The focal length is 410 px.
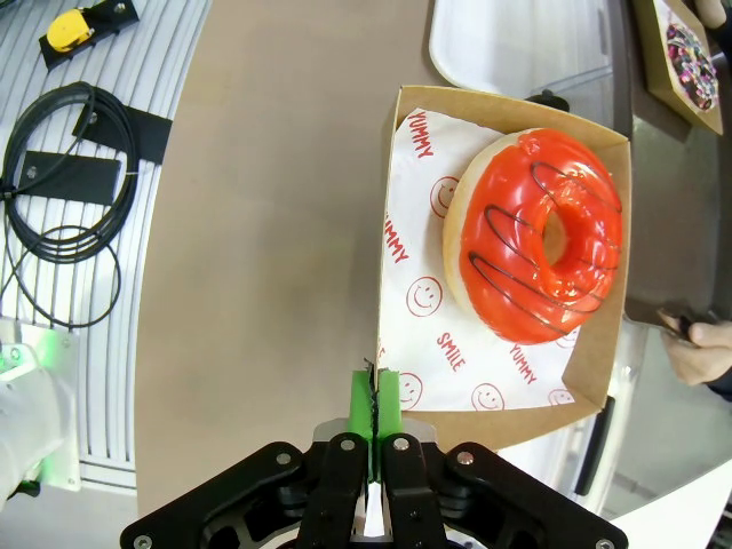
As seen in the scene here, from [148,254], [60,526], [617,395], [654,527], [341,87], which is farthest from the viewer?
[654,527]

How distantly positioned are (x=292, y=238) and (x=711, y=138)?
1.600 feet

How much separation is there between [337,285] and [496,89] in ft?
0.977

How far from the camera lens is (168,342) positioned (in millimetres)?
365

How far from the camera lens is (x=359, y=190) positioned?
0.417 meters

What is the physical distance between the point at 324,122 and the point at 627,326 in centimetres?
35.0

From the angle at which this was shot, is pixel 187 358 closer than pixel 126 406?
Yes

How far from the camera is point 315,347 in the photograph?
0.413 metres

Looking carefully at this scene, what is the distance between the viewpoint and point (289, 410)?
408 mm

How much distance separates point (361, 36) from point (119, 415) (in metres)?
0.570

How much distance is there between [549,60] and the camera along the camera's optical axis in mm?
487

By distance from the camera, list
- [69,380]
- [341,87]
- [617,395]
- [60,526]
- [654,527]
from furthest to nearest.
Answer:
[654,527], [60,526], [69,380], [341,87], [617,395]

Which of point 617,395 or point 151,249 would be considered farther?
point 151,249

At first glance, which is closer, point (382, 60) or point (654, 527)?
point (382, 60)

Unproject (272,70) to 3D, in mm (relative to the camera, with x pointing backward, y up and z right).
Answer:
(-378, 217, -95)

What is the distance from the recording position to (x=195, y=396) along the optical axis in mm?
376

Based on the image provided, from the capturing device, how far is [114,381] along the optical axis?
474 millimetres

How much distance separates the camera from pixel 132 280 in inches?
18.69

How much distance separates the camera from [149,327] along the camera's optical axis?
357 millimetres

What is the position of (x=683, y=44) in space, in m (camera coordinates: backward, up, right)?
(-0.264, 0.231, 0.306)

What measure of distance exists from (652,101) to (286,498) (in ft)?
1.324

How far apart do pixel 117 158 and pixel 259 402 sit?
0.353m

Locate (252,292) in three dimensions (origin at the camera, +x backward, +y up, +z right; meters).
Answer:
(-0.389, -0.009, -0.110)
